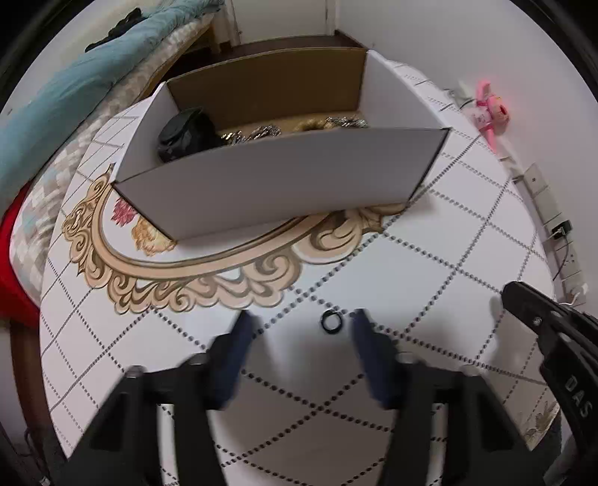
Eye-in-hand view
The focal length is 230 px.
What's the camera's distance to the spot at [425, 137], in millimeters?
91 mm

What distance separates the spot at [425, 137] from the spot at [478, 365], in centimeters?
14.4 cm

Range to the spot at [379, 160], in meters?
0.106 m

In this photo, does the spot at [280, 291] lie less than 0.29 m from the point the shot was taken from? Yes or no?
yes

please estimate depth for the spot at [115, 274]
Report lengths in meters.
0.137 m

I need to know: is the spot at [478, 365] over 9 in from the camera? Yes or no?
no

